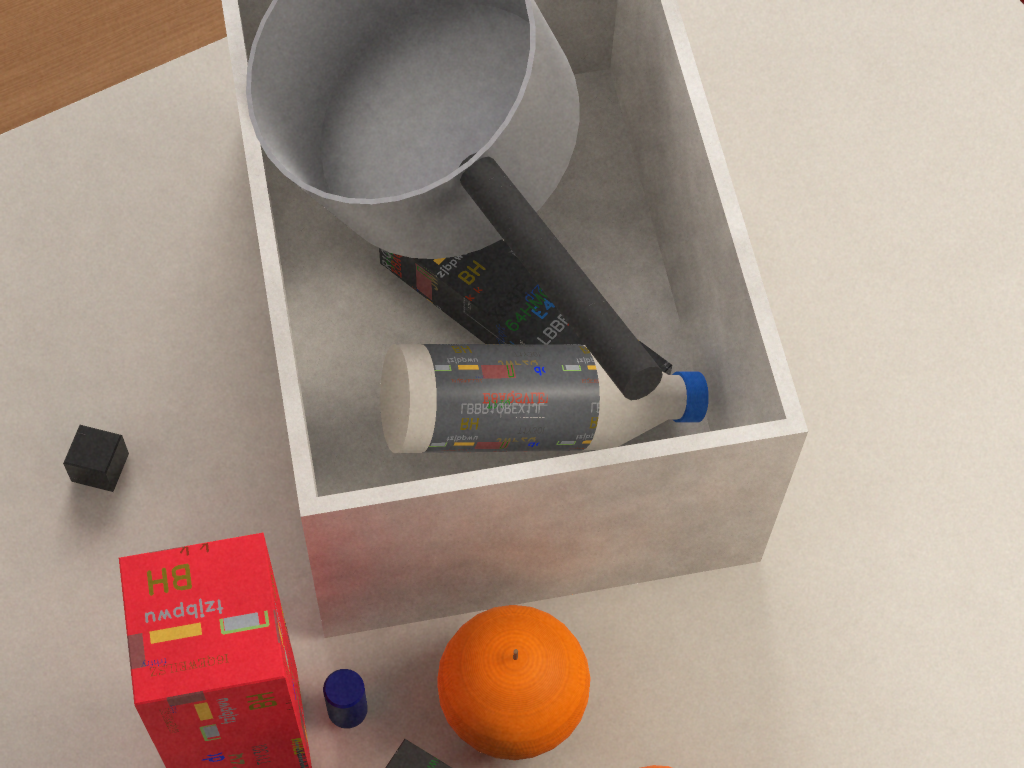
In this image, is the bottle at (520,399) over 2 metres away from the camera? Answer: no
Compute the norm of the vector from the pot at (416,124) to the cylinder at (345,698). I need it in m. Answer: roughly 0.340 metres
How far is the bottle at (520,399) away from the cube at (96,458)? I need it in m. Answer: I'd say 0.261 metres.
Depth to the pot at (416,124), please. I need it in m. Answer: Approximately 1.076 metres.
